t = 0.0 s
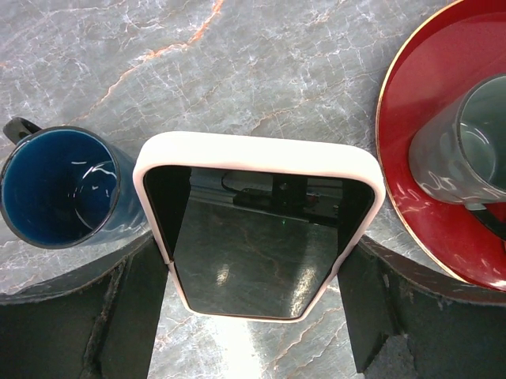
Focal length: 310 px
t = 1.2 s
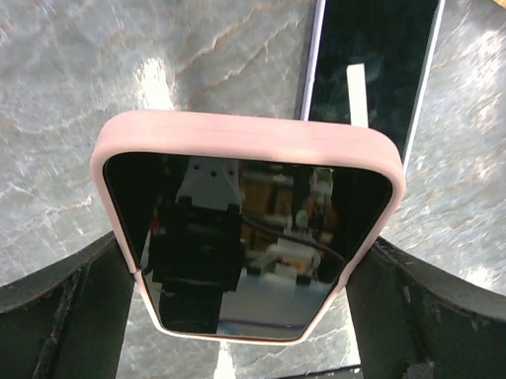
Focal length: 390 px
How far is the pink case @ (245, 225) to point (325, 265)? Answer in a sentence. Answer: I get 1.3 inches.
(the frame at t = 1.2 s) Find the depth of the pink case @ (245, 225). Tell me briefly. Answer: Roughly 4.4 inches.
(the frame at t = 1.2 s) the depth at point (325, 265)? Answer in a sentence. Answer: I'd estimate 4.9 inches.
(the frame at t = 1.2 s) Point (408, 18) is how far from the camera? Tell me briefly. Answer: About 9.1 inches.
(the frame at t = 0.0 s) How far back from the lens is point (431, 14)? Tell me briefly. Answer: Maybe 12.5 inches.
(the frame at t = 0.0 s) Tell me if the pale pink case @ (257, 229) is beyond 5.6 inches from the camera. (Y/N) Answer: N
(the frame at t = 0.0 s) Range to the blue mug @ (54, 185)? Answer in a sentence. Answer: It's 10.3 inches away.
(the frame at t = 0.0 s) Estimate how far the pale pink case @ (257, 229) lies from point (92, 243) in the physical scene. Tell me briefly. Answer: 7.2 inches
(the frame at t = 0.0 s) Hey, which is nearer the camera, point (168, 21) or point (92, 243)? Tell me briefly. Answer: Point (92, 243).
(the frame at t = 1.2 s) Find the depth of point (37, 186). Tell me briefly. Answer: 10.3 inches, roughly.
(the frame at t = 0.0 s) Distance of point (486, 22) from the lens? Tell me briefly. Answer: Estimated at 12.3 inches.
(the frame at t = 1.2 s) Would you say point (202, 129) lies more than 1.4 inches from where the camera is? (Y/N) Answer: Y
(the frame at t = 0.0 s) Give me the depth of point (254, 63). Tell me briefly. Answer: 12.5 inches, roughly.
